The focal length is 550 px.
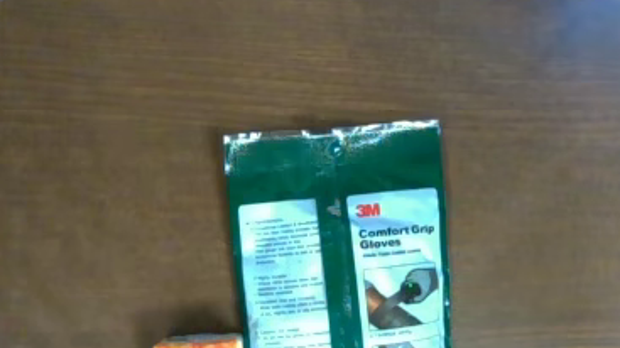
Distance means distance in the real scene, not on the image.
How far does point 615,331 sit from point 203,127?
315 millimetres

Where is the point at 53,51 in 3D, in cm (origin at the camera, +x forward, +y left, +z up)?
(36.9, 16.4, 7.8)

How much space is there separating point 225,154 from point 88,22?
123 mm

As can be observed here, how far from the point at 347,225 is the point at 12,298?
215 millimetres

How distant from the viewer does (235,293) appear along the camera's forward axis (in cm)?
35.7

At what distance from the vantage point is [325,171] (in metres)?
0.361

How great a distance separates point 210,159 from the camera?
36.5 centimetres

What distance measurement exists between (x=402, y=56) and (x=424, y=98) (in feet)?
0.107

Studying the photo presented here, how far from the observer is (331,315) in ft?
1.126

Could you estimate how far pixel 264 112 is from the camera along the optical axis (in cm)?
36.9

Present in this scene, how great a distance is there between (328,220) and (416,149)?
0.076 m

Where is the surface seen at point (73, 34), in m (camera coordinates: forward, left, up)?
(0.370, 0.152, 0.090)

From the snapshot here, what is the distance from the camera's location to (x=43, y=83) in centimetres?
36.7

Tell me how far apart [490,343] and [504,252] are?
0.205 feet

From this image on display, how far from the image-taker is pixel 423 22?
1.237 ft

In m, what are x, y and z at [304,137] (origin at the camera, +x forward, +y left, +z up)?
(0.365, 0.003, 0.024)

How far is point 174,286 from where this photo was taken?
0.357 meters

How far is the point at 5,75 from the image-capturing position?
14.44 inches
